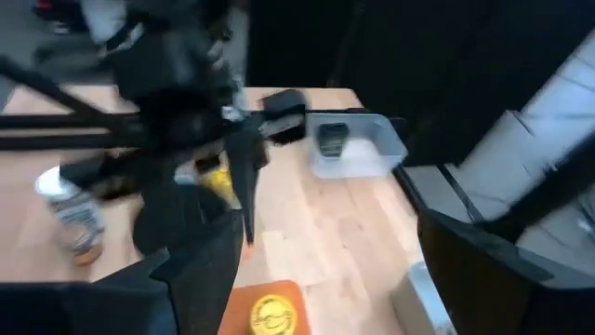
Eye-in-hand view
Input: Does the yellow-lidded jar seen at (273, 315) fall inside a 0.1 meters radius around the gripper's fingertips?
Output: No.
Input: what side of the gripper is the white-lidded jar seen at (72, 204) on, horizontally speaking, in this image?
Output: Left.
